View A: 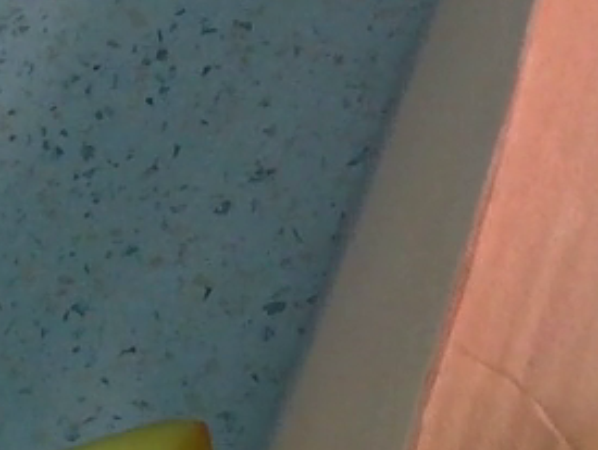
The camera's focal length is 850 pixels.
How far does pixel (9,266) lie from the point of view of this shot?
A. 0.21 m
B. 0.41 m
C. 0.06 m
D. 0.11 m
A
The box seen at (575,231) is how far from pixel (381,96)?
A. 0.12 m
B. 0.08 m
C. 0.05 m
A
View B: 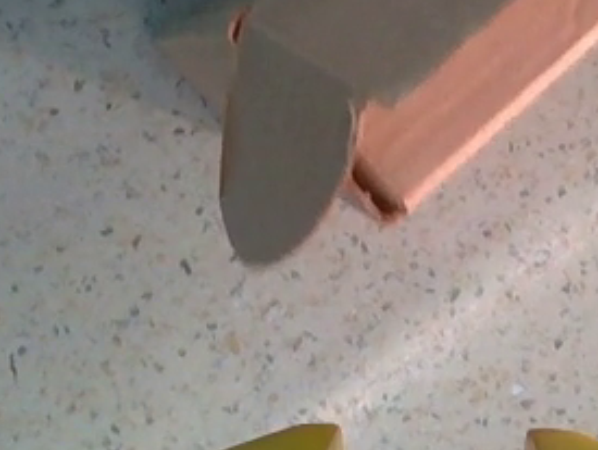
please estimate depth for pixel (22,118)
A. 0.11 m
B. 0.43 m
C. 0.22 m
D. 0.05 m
C
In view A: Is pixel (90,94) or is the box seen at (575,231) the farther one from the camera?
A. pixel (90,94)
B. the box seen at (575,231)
A
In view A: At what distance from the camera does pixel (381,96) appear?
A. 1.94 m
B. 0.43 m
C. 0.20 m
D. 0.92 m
C
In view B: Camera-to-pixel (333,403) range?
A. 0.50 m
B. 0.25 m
B
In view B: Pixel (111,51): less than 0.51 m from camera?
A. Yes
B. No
A
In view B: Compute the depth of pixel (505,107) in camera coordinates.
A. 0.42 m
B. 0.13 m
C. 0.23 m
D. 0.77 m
B
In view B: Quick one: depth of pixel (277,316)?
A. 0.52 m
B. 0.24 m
B
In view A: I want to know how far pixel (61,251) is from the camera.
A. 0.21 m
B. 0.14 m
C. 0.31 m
A
